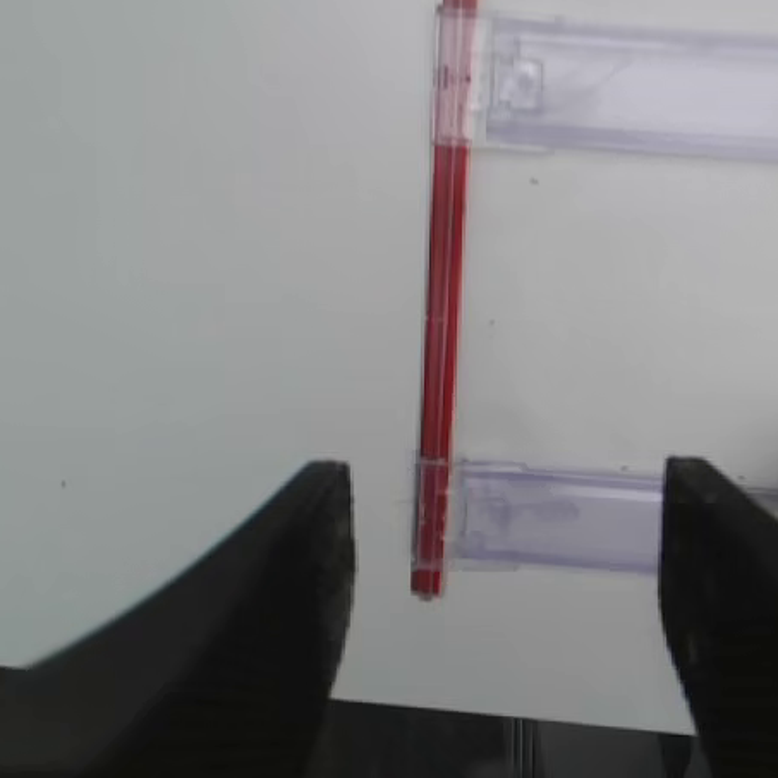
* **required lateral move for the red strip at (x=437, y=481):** left
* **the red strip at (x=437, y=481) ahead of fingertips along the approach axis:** 14.7 cm
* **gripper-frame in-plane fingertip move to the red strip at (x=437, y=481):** 2.2 cm left, then 8.5 cm down
